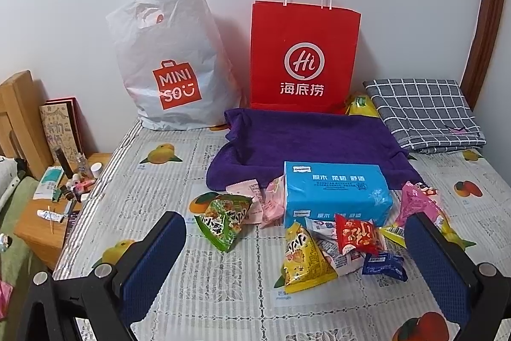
<question>In an upside-down mirrored copy of this picture, flipped only top to bottom, which half holds the white plastic bag at [175, 68]: left or right?</question>
<answer>Left.</answer>
<question>Suppose the photo fades out column by column, beginning on the right. Is the white plastic bag at [175, 68] gone before the middle of the picture?</question>
<answer>No.</answer>
